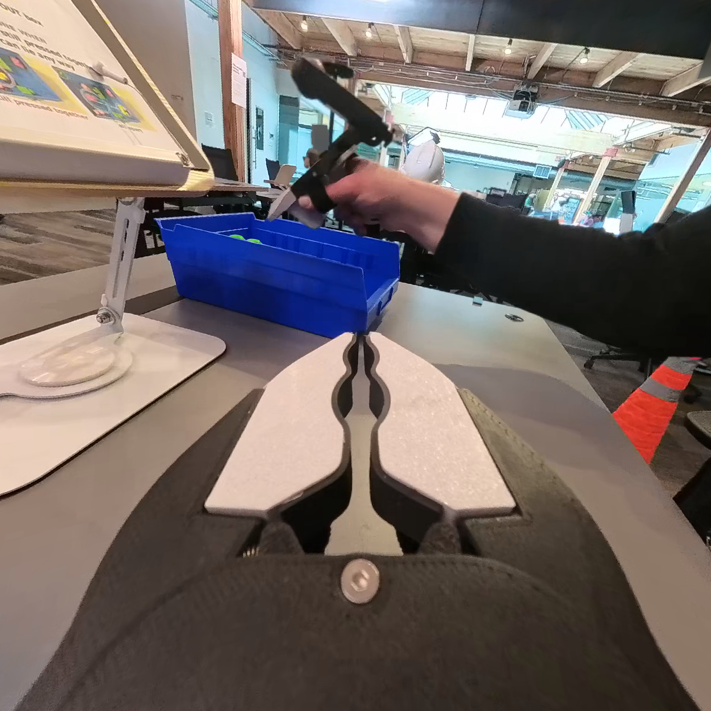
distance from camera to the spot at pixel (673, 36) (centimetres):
277.5
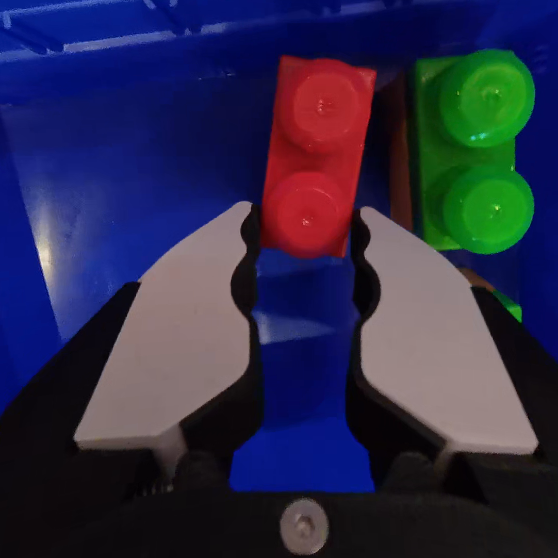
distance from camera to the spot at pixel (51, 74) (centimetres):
15.7
